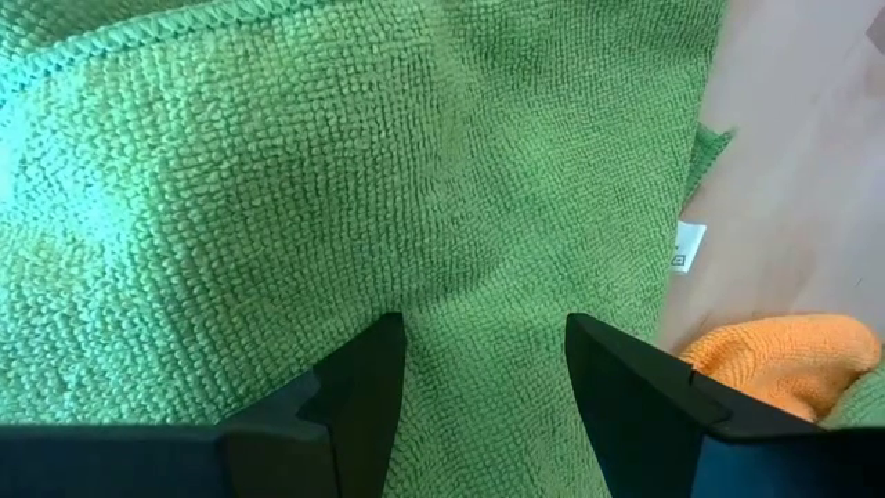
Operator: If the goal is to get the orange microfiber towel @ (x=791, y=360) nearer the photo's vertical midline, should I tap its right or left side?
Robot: right
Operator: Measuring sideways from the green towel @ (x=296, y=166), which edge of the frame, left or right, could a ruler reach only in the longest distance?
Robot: right
